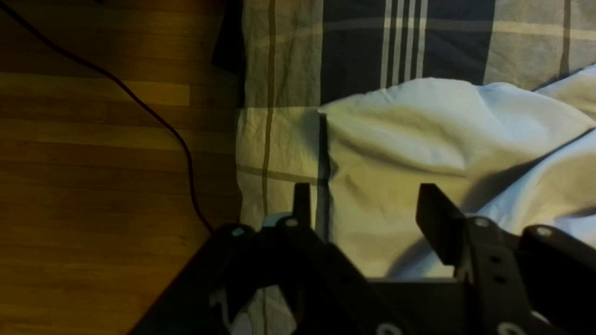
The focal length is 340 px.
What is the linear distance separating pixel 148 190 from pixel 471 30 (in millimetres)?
918

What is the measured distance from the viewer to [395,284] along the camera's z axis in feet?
0.31

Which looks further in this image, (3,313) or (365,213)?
(3,313)

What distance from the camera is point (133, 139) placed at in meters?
0.96

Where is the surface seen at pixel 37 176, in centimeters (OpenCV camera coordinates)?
(-76.1, 2.4, 98.9)

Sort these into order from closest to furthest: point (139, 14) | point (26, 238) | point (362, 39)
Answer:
point (362, 39) < point (139, 14) < point (26, 238)

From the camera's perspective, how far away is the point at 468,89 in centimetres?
30.9

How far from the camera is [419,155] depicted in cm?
31.2

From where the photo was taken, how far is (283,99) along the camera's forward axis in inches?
14.97

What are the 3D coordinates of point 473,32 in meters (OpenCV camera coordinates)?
(0.158, -0.124, 0.312)

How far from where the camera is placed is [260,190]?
0.42 metres

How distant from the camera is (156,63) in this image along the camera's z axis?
924 millimetres

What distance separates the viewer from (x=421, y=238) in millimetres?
338

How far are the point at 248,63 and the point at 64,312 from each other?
1.08 m

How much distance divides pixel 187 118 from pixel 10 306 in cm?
82.1

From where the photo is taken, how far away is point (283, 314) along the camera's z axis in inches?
15.79

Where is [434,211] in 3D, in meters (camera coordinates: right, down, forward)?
(0.058, 0.019, 0.149)

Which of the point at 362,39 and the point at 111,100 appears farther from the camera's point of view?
the point at 111,100

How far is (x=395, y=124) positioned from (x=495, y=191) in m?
0.11

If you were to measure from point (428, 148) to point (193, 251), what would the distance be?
2.843 feet

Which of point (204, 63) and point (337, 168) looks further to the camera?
point (204, 63)

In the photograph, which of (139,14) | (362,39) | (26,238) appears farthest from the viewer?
(26,238)

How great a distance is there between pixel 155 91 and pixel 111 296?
63.6 centimetres
